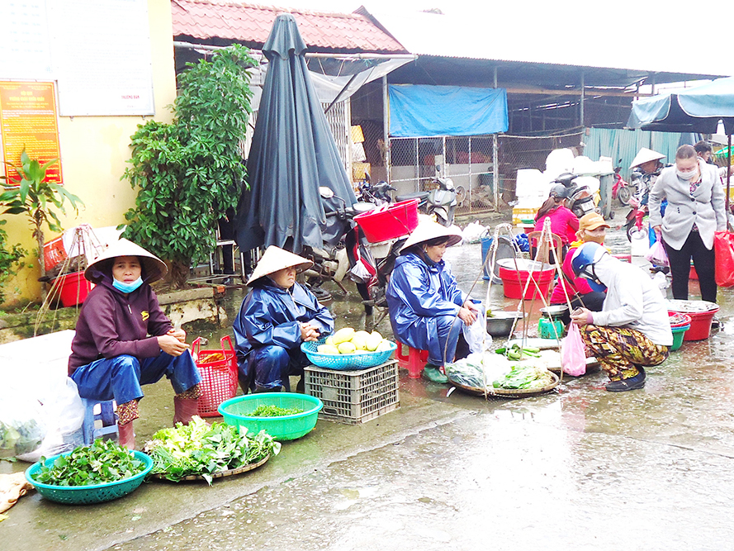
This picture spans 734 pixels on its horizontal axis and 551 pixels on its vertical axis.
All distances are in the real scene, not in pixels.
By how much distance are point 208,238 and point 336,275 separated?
5.64 ft

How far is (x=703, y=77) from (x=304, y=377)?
18.8 meters

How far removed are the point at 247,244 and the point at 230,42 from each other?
4047mm

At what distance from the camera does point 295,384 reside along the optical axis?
567cm

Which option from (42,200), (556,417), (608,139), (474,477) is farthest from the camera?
(608,139)

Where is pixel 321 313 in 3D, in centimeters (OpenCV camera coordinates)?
(-33, 27, 510)

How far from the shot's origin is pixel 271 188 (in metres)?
7.29

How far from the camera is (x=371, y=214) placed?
7149 mm

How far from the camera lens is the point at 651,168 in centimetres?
1189

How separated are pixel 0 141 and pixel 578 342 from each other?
5227mm

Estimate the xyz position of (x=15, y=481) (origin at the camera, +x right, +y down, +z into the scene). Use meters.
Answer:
(-1.86, 1.09, 3.74)

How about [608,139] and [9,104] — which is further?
[608,139]

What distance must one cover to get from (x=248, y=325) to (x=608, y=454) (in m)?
2.37

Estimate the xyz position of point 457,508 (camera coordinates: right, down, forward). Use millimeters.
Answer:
(436, 1119, 3421)

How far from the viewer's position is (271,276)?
192 inches

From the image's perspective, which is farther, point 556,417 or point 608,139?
point 608,139

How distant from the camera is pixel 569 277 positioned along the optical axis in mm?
6999

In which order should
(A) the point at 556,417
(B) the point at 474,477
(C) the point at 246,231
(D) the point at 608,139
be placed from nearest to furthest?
(B) the point at 474,477 → (A) the point at 556,417 → (C) the point at 246,231 → (D) the point at 608,139

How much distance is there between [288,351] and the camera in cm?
488

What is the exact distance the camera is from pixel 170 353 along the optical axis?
4183 mm

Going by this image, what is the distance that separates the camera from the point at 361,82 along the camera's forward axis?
10.6 meters

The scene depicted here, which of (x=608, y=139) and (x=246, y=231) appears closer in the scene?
(x=246, y=231)

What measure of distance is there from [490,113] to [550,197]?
326 inches
